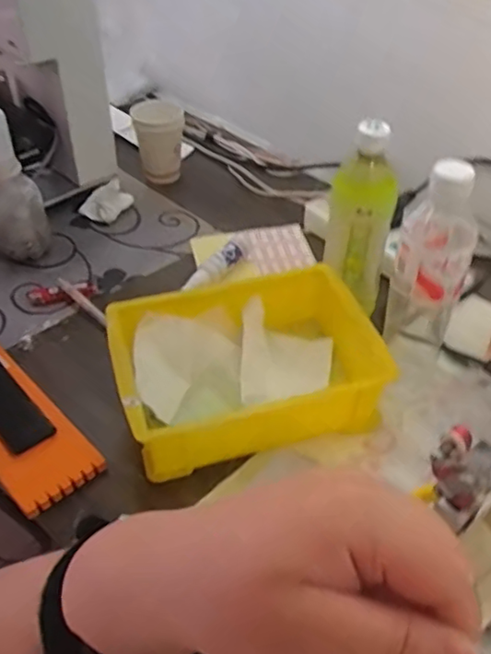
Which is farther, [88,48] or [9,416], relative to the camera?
[88,48]

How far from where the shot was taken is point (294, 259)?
80.9 centimetres

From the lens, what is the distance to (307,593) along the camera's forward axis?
0.572 ft

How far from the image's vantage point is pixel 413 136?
0.784m

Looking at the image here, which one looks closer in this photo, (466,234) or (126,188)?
(466,234)

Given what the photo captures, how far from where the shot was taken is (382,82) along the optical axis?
2.572ft

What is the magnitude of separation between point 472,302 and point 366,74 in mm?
319

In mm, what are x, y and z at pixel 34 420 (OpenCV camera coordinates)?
(-241, 107, 693)

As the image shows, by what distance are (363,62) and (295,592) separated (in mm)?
747

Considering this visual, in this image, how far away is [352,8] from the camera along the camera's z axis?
77.1 centimetres

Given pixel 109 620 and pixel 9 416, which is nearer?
pixel 109 620

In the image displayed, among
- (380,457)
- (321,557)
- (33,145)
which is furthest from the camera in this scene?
(33,145)

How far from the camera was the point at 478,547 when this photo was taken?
460mm

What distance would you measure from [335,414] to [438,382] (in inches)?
5.30

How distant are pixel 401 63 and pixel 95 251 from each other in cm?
44.3

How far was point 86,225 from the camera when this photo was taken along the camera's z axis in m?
0.851

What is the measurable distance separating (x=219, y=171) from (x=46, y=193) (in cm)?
27.2

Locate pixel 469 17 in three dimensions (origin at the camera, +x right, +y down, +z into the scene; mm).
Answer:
(242, -333, 686)

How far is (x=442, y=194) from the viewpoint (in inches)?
19.24

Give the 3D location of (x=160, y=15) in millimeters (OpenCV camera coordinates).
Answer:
(-153, -560, 1143)

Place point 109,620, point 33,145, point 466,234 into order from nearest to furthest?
point 109,620 → point 466,234 → point 33,145

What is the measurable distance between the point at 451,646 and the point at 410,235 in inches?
15.02

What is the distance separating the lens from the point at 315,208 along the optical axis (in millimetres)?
820
